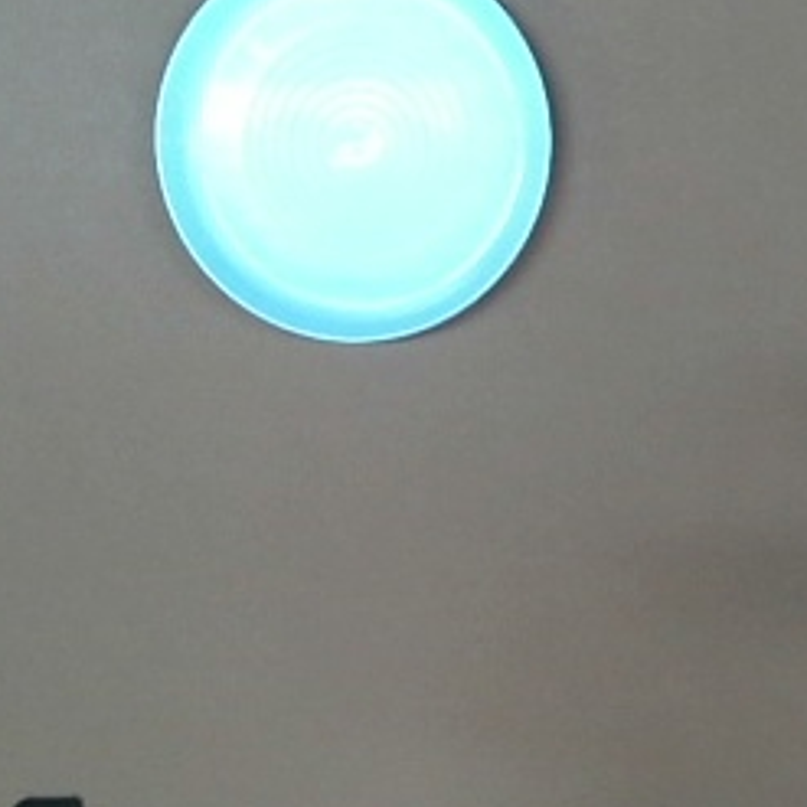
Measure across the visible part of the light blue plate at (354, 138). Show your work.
Actual size ≈ 18.6 cm
Edge pixels: (155, 140), (553, 140)
Apparent size = 553 - 155 = 398 px
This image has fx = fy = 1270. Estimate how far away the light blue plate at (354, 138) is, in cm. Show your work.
Depth = focal length * actual size / apparent size = 1270 * 18.6 / 398 = 59.4 cm
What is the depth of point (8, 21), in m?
0.603
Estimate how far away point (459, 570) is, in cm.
63.3
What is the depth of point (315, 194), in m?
0.602
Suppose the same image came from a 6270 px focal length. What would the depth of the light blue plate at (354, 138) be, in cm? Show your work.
Depth = focal length * actual size / apparent size = 6270 * 18.6 / 398 = 293.0 cm
